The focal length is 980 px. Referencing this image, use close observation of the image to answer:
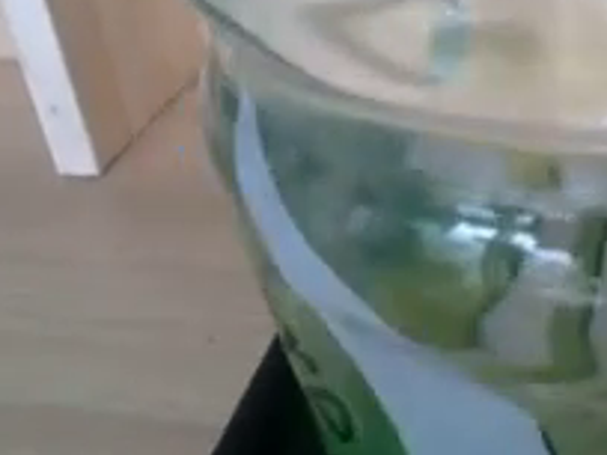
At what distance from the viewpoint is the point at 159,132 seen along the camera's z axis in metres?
0.386

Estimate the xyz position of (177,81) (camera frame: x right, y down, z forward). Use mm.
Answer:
(-48, -58, 413)

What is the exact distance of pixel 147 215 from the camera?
1.110ft

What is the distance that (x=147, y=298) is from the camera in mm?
299

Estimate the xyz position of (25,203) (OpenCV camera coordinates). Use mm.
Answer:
(-92, -7, 361)

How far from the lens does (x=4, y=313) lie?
307 mm

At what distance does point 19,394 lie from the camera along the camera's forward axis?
10.83 inches

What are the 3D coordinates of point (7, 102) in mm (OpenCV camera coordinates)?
(-119, -51, 441)

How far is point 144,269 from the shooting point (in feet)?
1.024

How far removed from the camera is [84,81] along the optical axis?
0.361 meters

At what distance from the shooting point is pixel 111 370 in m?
0.275

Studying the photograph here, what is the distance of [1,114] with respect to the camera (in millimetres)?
433
